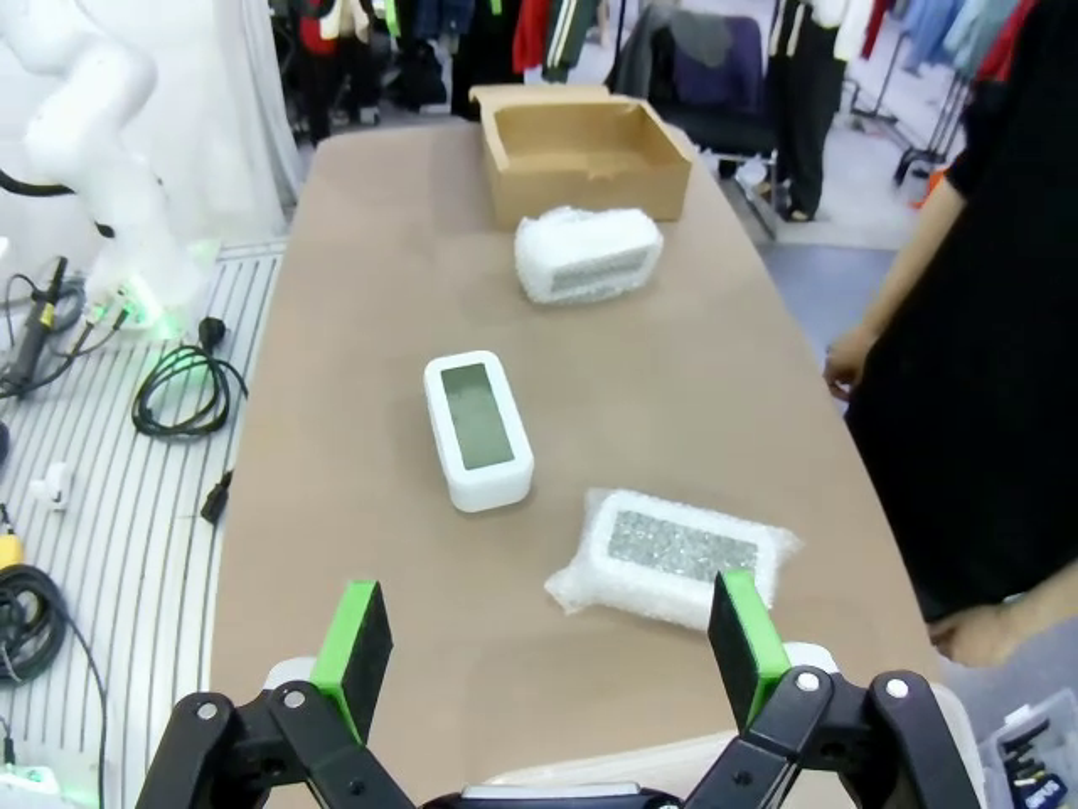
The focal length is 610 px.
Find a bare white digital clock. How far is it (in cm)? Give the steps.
Location: (484, 450)
Edges: (434, 442), (518, 418)
Apparent span = sqrt((518 - 434)**2 + (442 - 418)**2) = 87 px
Actual span ~ 7.2 cm
Depth = focal length * actual span / apparent span = 610 * 7.2 / 87 = 50.5 cm
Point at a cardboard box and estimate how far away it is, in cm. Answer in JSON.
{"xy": [581, 147], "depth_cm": 85.9}
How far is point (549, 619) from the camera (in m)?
0.45
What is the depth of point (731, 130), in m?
2.08
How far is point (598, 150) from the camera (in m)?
0.87
